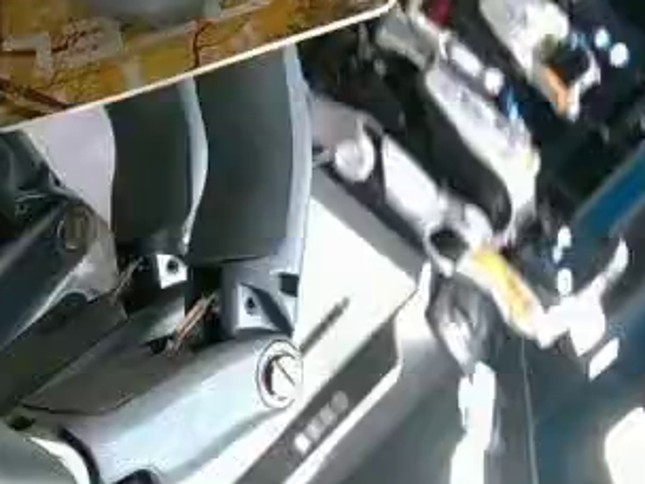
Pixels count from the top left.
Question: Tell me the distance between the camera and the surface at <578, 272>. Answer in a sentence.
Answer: Measured from the camera, the surface at <578, 272> is 7.2 feet away.

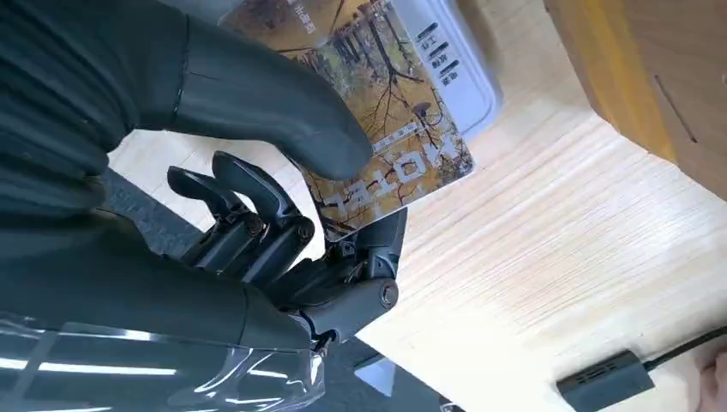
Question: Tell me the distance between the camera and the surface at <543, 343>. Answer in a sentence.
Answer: Measured from the camera, the surface at <543, 343> is 1.0 feet away.

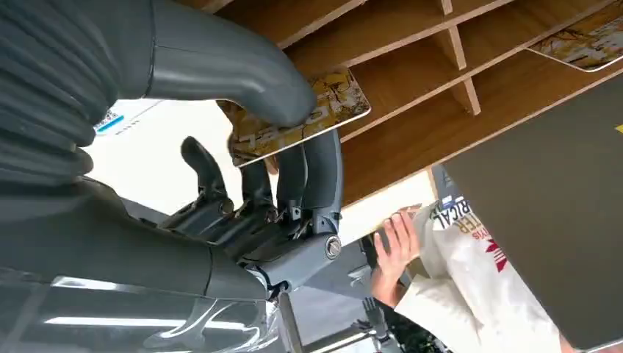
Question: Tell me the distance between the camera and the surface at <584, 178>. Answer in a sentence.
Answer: Measured from the camera, the surface at <584, 178> is 0.9 feet away.

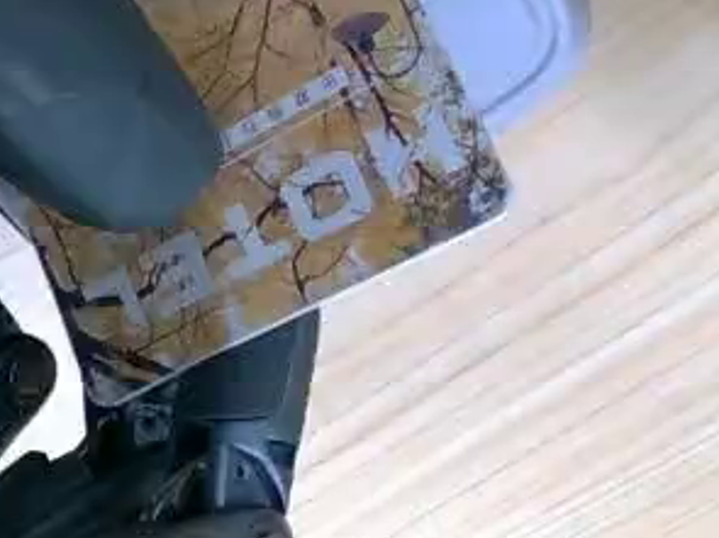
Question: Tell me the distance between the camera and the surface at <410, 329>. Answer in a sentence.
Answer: Measured from the camera, the surface at <410, 329> is 0.7 feet away.

